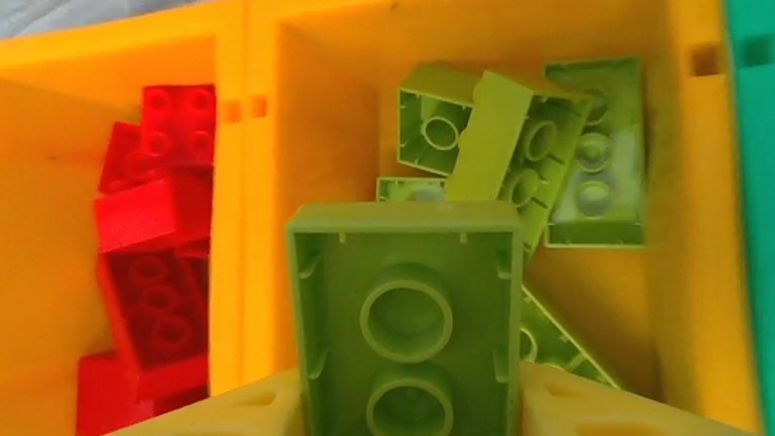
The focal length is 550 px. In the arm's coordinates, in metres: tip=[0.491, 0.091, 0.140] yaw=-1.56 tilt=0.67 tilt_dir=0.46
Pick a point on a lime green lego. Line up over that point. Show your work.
Lime green lego: at (406, 312)
Going straight down, the gripper lands at: (411, 393)
Error right in the image ≈ 0.005 m
Error up in the image ≈ 0.015 m
Image right, in the arm's axes = (cos(yaw), sin(yaw)) = (cos(-1.56), sin(-1.56)) = (0.011, -1.000)
Image up, in the arm's axes = (-sin(yaw), cos(yaw)) = (1.000, 0.011)
Move = error right × image right + error up × image up = 0.005 × (0.011, -1.000) + 0.015 × (1.000, 0.011) = (0.015, -0.005) m
Target = tip + move = (0.491, 0.091) + (0.015, -0.005) = (0.506, 0.086) m
Distance to move = √(0.015² + (-0.005)²) = 0.016 m
Lined up to begin with (within 0.02 m)? 0.016 < 0.02, so yes
